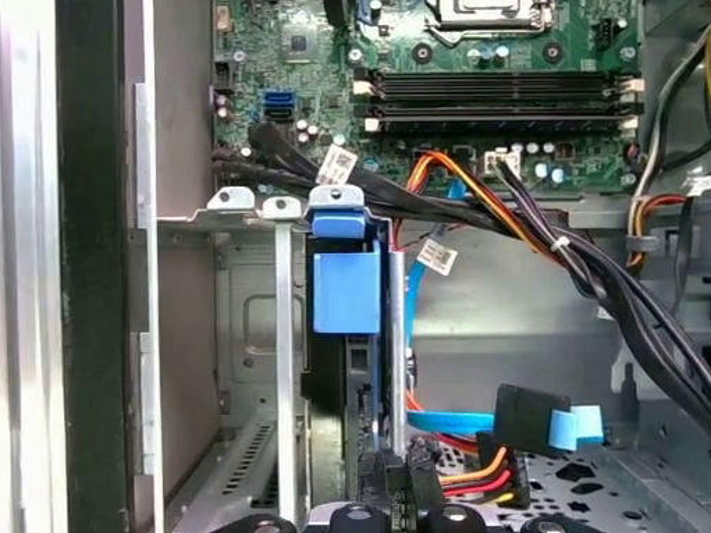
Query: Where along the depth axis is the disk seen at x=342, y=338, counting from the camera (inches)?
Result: 7.2
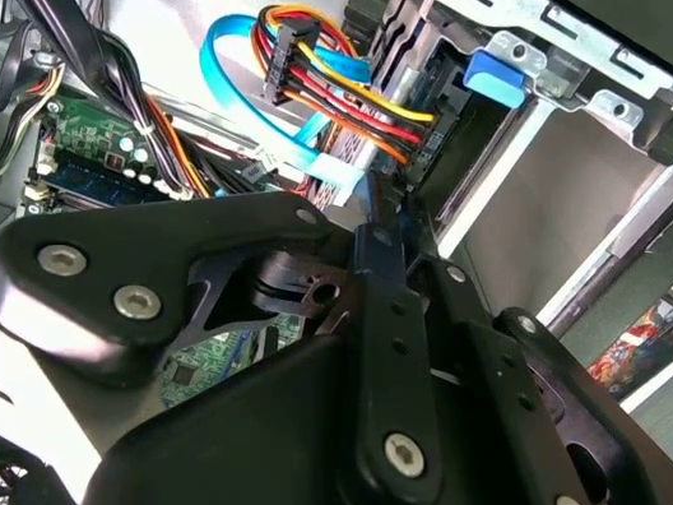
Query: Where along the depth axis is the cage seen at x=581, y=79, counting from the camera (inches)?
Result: 5.5
